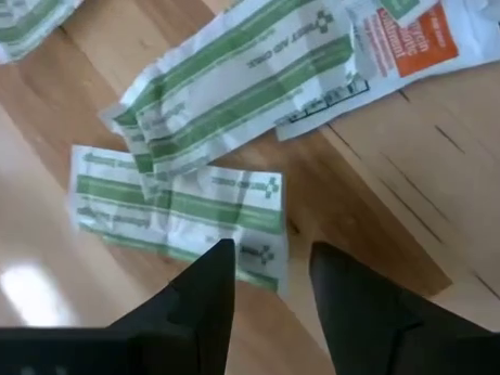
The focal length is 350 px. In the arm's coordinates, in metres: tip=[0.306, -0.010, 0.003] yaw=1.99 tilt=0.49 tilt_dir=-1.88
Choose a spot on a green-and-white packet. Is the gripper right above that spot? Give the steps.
Green-and-white packet: pixel (248, 232)
Spot straight below the gripper: (287, 255)
Error right in the image ≈ -0.013 m
Error up in the image ≈ 0.007 m
Image right, in the arm's axes = (cos(yaw), sin(yaw)) = (cos(1.99), sin(1.99)) = (-0.407, 0.913)
Image up, in the arm's axes = (-sin(yaw), cos(yaw)) = (-0.913, -0.407)
Move = error right * image right + error up * image up = -0.013 * (-0.407, 0.913) + 0.007 * (-0.913, -0.407) = (-0.001, -0.015) m
Target = tip + move = (0.306, -0.010) + (-0.001, -0.015) = (0.305, -0.025) m
Distance to move = sqrt((-0.001)^2 + (-0.015)^2) = 0.015 m
Lined up (within 0.02 m)? 0.015 < 0.02, so yes
